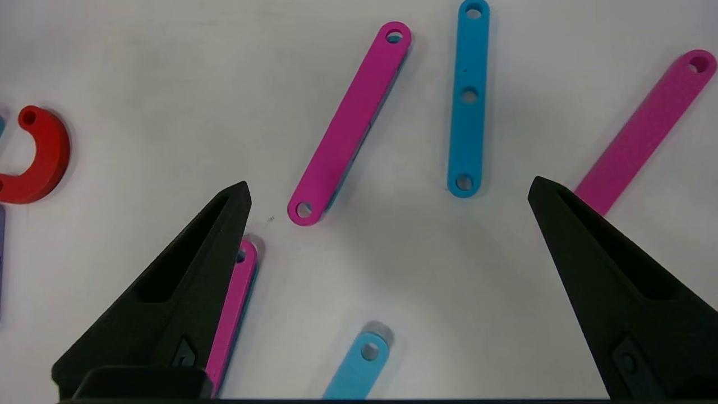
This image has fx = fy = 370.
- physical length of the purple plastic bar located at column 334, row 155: 5 inches
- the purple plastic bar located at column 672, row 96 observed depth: 8 inches
